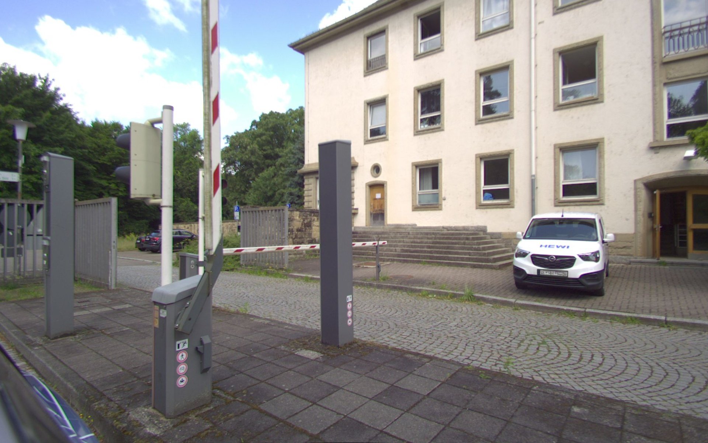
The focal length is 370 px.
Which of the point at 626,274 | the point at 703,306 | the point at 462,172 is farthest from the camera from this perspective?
the point at 462,172

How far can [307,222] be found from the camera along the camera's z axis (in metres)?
16.9

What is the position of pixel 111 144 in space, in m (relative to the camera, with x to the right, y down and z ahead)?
(-33.31, -10.28, 51.63)

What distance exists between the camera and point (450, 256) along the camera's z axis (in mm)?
12742

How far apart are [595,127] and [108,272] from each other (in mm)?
15466

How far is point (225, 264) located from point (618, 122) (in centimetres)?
1507

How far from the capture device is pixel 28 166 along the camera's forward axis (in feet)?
128

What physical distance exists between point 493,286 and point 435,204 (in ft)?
26.4

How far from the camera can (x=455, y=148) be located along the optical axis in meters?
16.1

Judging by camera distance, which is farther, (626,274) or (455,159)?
(455,159)

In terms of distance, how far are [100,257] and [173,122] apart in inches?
311

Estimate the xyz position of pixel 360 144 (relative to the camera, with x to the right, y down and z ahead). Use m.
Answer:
(0.62, -3.89, 19.46)

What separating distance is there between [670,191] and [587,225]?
5.42 metres

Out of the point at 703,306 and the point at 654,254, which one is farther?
the point at 654,254

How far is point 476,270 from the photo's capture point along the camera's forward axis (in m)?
11.2

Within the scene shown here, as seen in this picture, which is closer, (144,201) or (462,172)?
(462,172)

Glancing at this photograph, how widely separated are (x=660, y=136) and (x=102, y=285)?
55.1 ft

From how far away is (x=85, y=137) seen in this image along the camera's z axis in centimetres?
4815

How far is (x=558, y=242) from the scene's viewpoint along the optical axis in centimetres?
805

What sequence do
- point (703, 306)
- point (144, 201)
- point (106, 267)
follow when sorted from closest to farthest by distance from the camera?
point (703, 306), point (106, 267), point (144, 201)

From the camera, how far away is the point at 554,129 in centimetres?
1369

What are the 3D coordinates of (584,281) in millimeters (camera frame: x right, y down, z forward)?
(4795, 1208, 7471)

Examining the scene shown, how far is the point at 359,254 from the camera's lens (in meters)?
15.2
